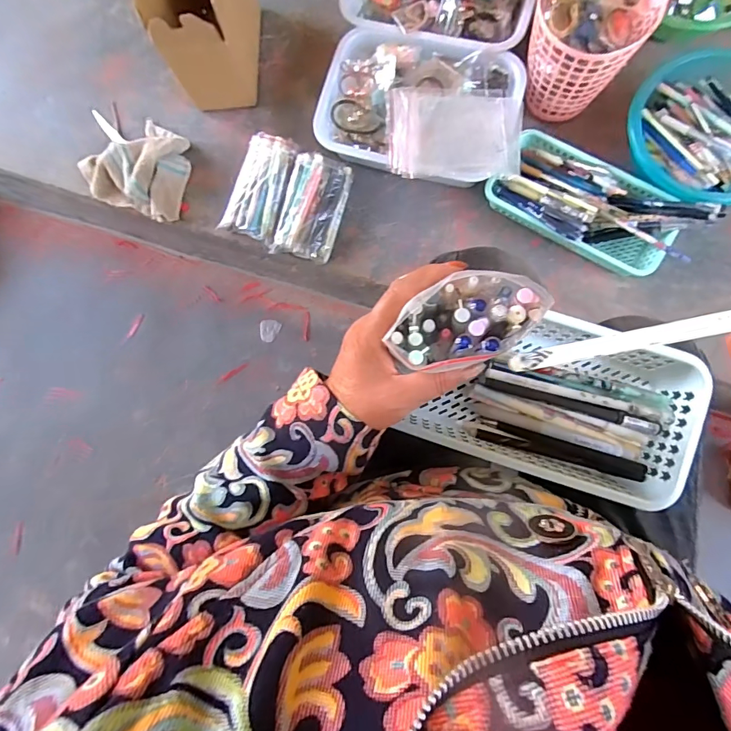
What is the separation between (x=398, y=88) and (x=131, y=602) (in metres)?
0.679

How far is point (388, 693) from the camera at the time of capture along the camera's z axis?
0.508ft

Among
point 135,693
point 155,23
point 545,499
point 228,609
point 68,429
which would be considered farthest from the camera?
point 68,429

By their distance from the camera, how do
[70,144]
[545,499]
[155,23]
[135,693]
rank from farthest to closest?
[70,144] → [155,23] → [545,499] → [135,693]

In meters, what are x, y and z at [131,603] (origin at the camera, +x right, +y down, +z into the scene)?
(-0.113, 0.115, 0.209)

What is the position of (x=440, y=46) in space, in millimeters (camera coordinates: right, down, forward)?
(114, -485, 659)

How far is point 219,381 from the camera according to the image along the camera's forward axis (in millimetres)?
878

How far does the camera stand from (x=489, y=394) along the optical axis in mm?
380

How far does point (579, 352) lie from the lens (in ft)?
0.638

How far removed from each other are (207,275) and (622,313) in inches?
30.12

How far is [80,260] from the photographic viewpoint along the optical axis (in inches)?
36.63

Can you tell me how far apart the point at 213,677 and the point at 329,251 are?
0.606m

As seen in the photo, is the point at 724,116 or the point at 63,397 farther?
the point at 63,397

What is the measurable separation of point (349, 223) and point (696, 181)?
50.0 centimetres

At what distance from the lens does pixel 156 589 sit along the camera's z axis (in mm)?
220

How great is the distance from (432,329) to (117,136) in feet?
2.546

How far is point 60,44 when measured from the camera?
78.6cm

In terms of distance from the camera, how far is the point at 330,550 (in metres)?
0.212

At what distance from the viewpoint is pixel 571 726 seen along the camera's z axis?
12.2 centimetres

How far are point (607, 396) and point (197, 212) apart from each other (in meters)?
0.669

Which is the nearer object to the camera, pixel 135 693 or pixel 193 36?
pixel 135 693

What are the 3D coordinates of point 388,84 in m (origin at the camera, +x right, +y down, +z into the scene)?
(0.033, -0.414, 0.637)

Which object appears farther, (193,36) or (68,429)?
(68,429)
